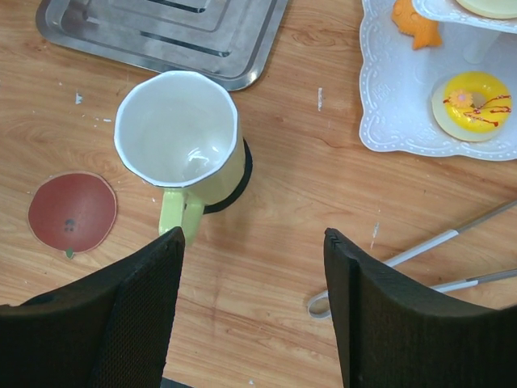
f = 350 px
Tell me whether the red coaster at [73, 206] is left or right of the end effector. left
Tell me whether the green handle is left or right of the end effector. left
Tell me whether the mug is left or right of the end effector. left
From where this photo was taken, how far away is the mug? about 29.6 centimeters
